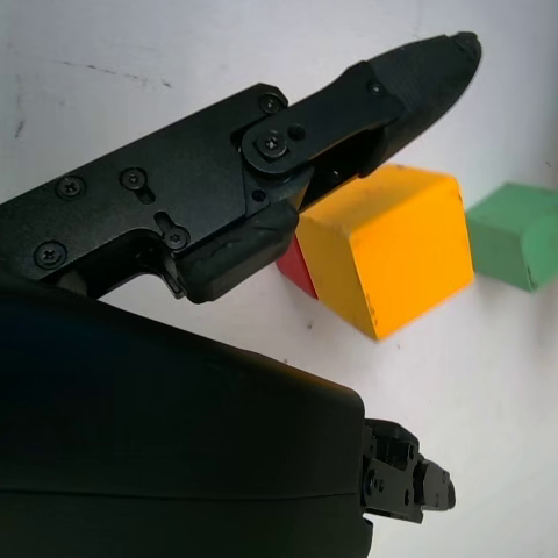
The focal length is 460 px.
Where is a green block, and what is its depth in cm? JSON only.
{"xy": [522, 231], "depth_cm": 26.4}
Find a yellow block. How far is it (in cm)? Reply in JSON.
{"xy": [383, 243], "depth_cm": 15.4}
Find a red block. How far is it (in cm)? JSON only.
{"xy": [293, 266], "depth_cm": 21.5}
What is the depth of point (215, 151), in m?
0.083
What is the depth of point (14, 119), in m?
0.172
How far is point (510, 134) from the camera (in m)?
0.299
